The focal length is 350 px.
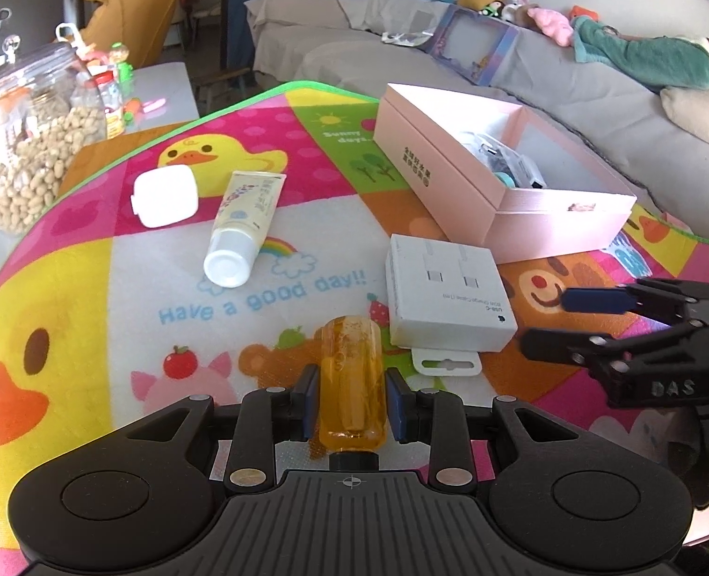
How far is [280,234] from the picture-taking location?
0.232 metres

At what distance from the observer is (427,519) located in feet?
0.161

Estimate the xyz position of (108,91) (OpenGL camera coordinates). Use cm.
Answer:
(-48.1, 38.8, -47.6)

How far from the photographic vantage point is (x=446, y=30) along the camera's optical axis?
3.722 feet

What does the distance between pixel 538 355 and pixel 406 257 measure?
9.5 centimetres

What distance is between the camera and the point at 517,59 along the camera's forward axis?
0.940 meters

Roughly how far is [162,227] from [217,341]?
105mm

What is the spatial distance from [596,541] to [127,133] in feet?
2.749

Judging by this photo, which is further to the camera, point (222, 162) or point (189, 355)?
point (222, 162)

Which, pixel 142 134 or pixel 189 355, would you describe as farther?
pixel 142 134

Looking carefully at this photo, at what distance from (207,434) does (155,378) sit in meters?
0.094

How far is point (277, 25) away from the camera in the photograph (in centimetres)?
142.3

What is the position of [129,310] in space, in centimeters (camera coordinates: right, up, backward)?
(-12.9, -1.3, -17.0)

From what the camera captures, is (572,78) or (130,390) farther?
(572,78)

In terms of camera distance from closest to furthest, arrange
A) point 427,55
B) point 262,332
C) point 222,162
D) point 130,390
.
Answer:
point 130,390 < point 262,332 < point 222,162 < point 427,55

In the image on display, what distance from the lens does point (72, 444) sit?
0.374ft

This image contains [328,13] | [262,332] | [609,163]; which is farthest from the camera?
[328,13]

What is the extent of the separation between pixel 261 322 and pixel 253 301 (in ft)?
0.050

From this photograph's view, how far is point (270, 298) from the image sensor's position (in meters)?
0.195

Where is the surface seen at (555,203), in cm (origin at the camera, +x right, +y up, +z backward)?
(14.3, 6.0, -21.3)

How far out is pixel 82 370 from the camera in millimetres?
140

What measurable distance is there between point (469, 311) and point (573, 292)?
0.305 feet

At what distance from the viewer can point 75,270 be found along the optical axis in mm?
178
